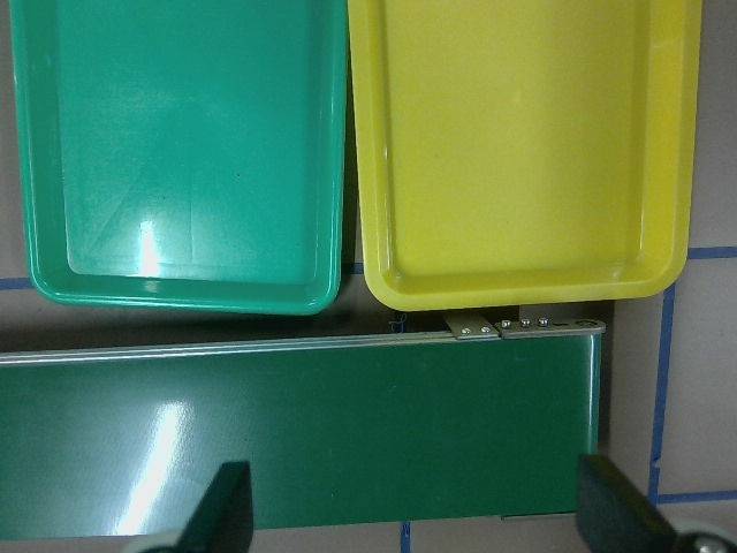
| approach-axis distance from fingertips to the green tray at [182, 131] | 11 in |
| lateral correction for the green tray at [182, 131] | Left |
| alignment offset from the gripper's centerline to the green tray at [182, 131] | Left: 7 in, up: 6 in |
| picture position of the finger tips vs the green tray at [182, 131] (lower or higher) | Lower |
